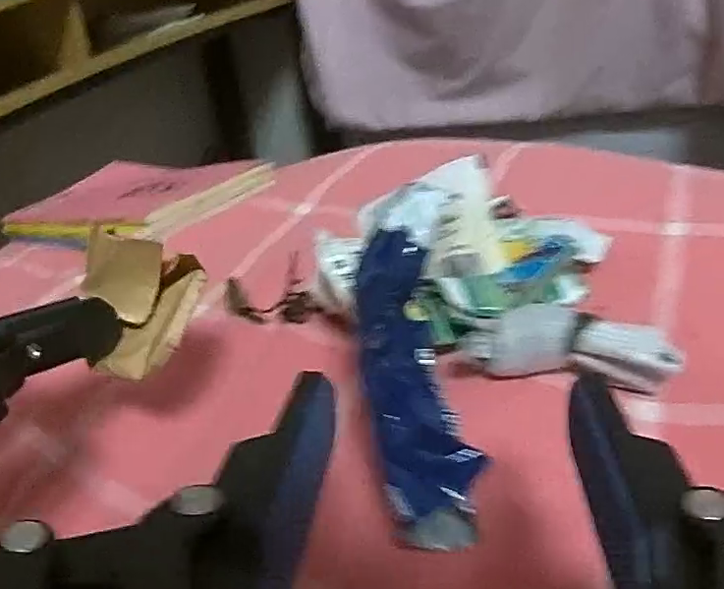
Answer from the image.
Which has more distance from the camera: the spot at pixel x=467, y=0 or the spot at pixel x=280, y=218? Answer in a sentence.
The spot at pixel x=467, y=0 is further away.
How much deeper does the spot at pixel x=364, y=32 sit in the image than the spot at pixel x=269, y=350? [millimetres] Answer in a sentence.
It's 841 mm deeper.
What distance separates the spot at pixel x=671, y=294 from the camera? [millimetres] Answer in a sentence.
That's 223 mm.
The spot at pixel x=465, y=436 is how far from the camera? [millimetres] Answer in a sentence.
The depth is 191 mm.
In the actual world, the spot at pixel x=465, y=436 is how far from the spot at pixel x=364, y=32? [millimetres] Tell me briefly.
Close to 1058 mm.
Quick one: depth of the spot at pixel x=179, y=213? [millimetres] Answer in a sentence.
It's 386 mm away.
